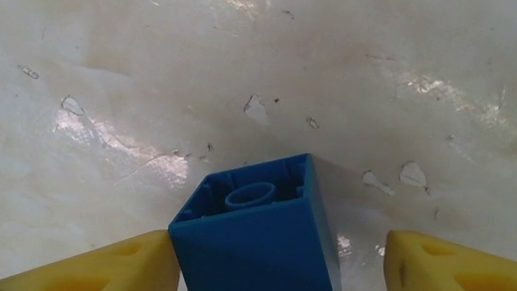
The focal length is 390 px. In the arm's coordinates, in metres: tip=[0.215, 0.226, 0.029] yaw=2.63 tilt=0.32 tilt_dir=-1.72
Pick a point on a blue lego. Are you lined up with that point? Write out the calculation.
Blue lego: at (260, 257)
Where the gripper would land: (282, 250)
Error right in the image ~ -0.004 m
Error up in the image ~ 0.003 m
Image right, in the arm's axes = (cos(yaw), sin(yaw)) = (cos(2.63), sin(2.63)) = (-0.872, 0.490)
Image up, in the arm's axes = (-sin(yaw), cos(yaw)) = (-0.490, -0.872)
Move = error right * image right + error up * image up = -0.004 * (-0.872, 0.490) + 0.003 * (-0.490, -0.872) = (0.002, -0.005) m
Target = tip + move = (0.215, 0.226) + (0.002, -0.005) = (0.217, 0.221) m
Length of the move = sqrt(0.002**2 + (-0.005)**2) = 0.005 m
Lined up (within 0.02 m)? 0.005 < 0.02, so yes
